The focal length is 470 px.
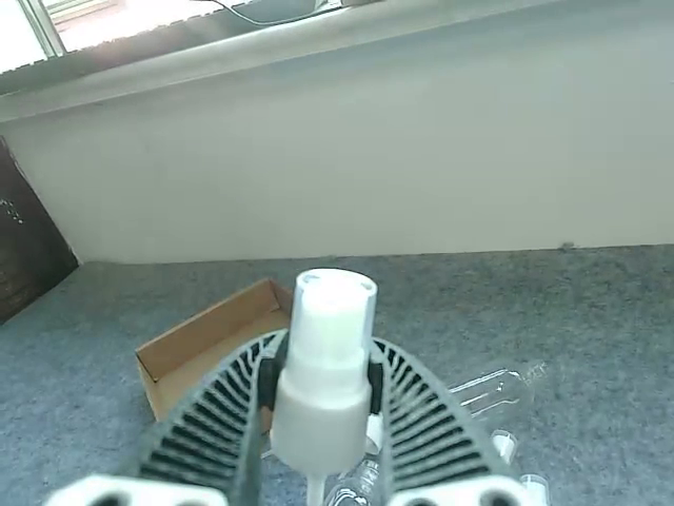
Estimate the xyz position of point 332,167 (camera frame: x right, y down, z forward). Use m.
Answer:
(-0.019, -0.095, 0.523)

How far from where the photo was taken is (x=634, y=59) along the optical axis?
0.380 m

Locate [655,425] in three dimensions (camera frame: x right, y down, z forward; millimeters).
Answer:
(201, 113, 311)

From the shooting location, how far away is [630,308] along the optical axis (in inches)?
15.69

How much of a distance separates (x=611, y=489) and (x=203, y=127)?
50.5 cm

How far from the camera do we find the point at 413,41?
1.385 feet

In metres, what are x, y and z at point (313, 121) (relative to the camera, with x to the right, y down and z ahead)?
(-0.038, -0.138, 0.499)

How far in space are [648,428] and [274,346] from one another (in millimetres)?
300

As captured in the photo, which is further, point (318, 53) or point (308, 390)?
point (318, 53)

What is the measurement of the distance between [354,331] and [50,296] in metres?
0.728

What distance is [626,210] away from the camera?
450mm

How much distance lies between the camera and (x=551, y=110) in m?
0.421

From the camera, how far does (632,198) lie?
0.443 meters

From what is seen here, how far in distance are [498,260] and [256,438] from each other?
438 mm

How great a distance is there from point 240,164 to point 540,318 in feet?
1.200

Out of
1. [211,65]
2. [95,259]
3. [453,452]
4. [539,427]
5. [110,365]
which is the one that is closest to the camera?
[453,452]

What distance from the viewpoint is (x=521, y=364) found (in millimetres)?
379

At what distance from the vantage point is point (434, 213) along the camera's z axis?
515 millimetres

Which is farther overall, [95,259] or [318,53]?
[95,259]

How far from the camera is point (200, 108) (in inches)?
20.93

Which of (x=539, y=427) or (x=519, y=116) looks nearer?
(x=539, y=427)

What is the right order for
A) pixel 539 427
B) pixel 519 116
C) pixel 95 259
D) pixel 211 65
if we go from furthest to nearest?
pixel 95 259 → pixel 211 65 → pixel 519 116 → pixel 539 427

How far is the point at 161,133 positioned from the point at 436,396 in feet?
1.821
